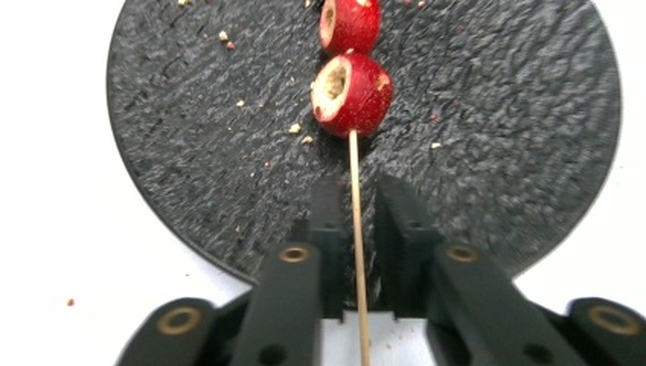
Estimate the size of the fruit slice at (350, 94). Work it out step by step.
True size ≈ 2.6 cm
Edge pixels: (331, 133), (369, 58)
Size in pixels = √((369 − 331)² + (133 − 58)²) = 84 px
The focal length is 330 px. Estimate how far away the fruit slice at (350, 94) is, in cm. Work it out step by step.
Depth = focal length × true size / size in pixels = 330 × 2.6 / 84 = 10.2 cm
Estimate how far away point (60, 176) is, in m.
0.140
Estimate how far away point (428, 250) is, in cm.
7.5
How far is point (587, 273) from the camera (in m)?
0.131
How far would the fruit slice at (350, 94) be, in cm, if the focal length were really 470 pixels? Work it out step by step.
Depth = focal length × true size / size in pixels = 470 × 2.6 / 84 = 14.5 cm
